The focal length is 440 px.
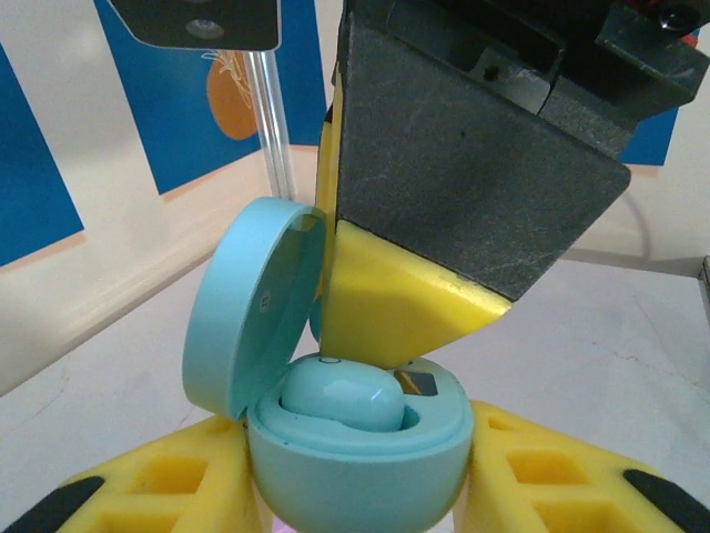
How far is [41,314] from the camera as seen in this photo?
1.809 ft

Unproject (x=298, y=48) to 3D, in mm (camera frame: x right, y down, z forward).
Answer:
(-99, -381, 760)

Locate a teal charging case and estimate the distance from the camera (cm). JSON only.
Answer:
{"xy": [355, 466], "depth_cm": 5.9}

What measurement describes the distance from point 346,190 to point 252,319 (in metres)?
0.026

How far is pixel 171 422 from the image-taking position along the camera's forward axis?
0.442 meters

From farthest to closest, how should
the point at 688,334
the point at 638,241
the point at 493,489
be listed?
the point at 638,241 → the point at 688,334 → the point at 493,489

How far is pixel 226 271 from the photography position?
0.060 m

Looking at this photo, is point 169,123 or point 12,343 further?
point 169,123

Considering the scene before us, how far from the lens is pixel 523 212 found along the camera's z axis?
0.077 metres

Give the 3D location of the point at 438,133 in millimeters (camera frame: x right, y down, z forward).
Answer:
(14, -23, 75)

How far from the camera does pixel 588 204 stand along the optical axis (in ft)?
0.257

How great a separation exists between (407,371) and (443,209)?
3.5 centimetres

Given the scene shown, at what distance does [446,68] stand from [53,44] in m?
0.623

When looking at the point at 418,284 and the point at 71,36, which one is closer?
the point at 418,284

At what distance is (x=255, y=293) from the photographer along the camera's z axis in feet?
0.205

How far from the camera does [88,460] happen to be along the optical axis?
41.1 centimetres

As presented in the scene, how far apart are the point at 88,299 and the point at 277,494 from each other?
2.114ft

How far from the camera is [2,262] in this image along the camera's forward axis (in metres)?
0.505
